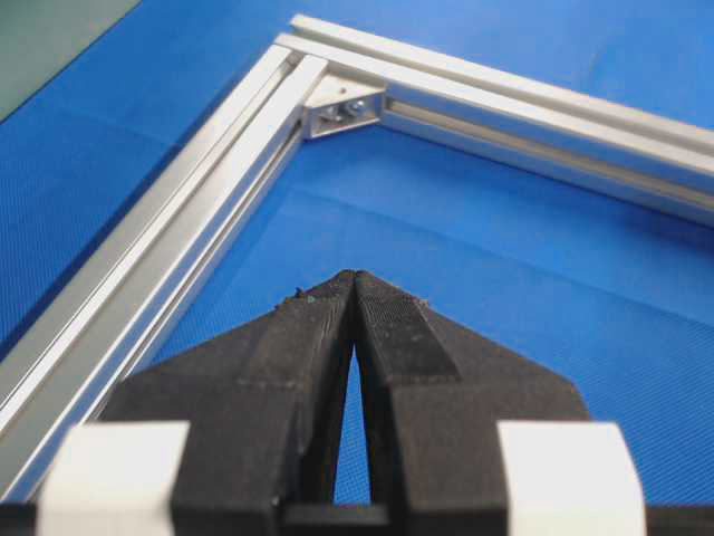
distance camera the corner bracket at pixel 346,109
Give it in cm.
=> Roughly 32.8 cm.
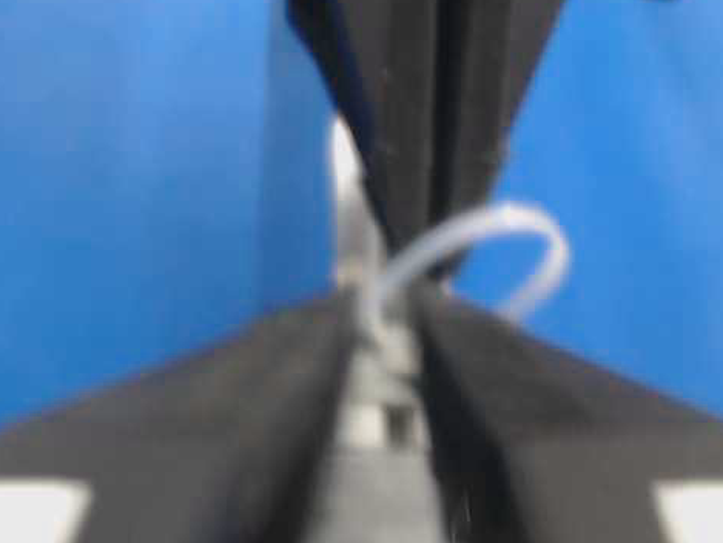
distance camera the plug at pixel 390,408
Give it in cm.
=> Roughly 22.9 cm.
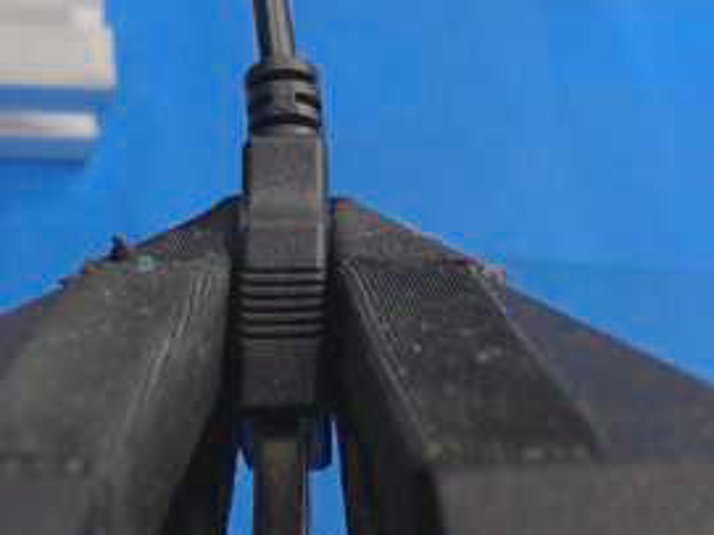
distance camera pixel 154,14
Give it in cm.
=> Roughly 30.7 cm.
